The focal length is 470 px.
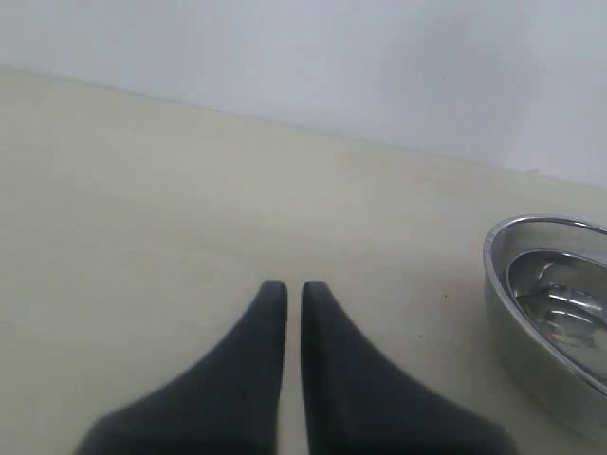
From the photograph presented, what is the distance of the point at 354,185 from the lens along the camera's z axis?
1.883ft

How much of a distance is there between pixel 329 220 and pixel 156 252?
182 millimetres

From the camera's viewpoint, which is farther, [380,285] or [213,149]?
[213,149]

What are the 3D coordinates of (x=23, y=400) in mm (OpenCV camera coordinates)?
(-160, 112, 271)

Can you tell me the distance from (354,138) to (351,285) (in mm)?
337

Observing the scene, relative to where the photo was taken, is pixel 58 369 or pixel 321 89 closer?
pixel 58 369

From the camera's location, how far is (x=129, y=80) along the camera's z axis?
0.690 meters

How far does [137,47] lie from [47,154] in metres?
0.234

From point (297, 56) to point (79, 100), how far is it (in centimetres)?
30.0

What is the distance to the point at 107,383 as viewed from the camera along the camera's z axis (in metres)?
0.290

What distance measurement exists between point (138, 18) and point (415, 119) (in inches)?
16.12

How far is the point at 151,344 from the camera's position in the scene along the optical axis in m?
0.320

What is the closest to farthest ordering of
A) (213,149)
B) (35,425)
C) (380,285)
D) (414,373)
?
(35,425) → (414,373) → (380,285) → (213,149)

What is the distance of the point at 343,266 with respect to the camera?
1.417ft

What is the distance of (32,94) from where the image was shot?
24.53 inches

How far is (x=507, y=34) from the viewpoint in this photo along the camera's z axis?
1.971 ft

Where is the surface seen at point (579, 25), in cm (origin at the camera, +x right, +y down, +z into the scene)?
(34.6, -22.5, 58.6)

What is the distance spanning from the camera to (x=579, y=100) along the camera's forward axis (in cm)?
63.8

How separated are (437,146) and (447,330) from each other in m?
0.377

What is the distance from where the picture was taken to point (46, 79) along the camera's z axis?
67.6 centimetres

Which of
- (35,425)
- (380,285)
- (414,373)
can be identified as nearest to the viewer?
(35,425)

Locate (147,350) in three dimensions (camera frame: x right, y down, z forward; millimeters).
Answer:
(-103, 97, 316)

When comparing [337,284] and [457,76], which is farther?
[457,76]
